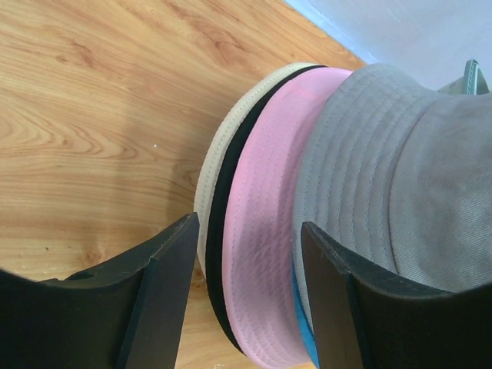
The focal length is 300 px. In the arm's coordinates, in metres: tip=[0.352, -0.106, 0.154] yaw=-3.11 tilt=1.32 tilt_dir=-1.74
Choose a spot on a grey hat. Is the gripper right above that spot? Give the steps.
Grey hat: at (395, 177)
Spot straight below the gripper: (149, 256)
Offset right in the image ≈ 0.056 m
Offset up in the image ≈ 0.025 m
Image right, in the arm's axes = (cos(yaw), sin(yaw)) = (cos(-3.11), sin(-3.11)) = (-1.000, -0.032)
Image up, in the arm's axes = (-sin(yaw), cos(yaw)) = (0.032, -1.000)
Move = offset right × image right + offset up × image up = 0.056 × (-1.000, -0.032) + 0.025 × (0.032, -1.000) = (-0.055, -0.027) m
Target = tip + move = (0.352, -0.106) + (-0.055, -0.027) = (0.297, -0.133) m
Length of the move = √((-0.055)² + (-0.027)²) = 0.061 m
Lined up (within 0.02 m)? 0.061 ≥ 0.02, so no
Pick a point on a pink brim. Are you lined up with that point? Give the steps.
Pink brim: at (257, 254)
Spot straight below the gripper: (149, 256)
Offset right in the image ≈ 0.026 m
Offset up in the image ≈ -0.008 m
Image right, in the arm's axes = (cos(yaw), sin(yaw)) = (cos(-3.11), sin(-3.11)) = (-1.000, -0.032)
Image up, in the arm's axes = (-sin(yaw), cos(yaw)) = (0.032, -1.000)
Move = offset right × image right + offset up × image up = 0.026 × (-1.000, -0.032) + (-0.008) × (0.032, -1.000) = (-0.026, 0.007) m
Target = tip + move = (0.352, -0.106) + (-0.026, 0.007) = (0.326, -0.099) m
Length of the move = √((-0.026)² + 0.007²) = 0.027 m
Lined up (within 0.02 m)? 0.027 ≥ 0.02, so no
